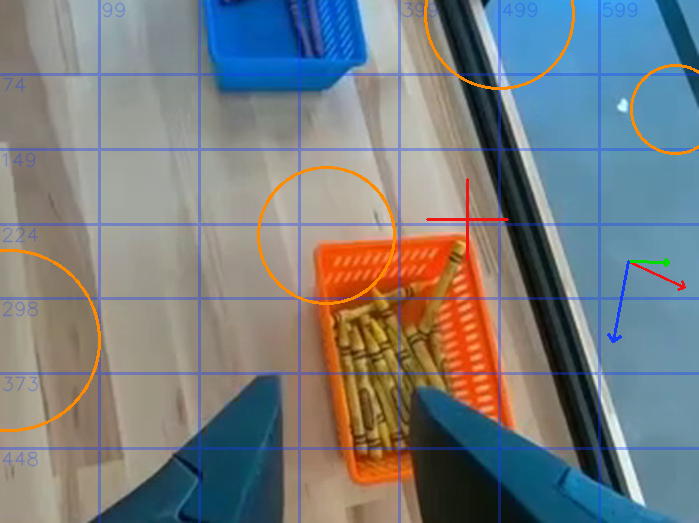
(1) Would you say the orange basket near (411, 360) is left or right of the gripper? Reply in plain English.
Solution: To grasp the orange basket near (411, 360), the jaws have to slide right.
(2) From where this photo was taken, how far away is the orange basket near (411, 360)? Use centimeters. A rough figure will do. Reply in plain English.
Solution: The orange basket near (411, 360) appears at a camera distance of 46 cm.
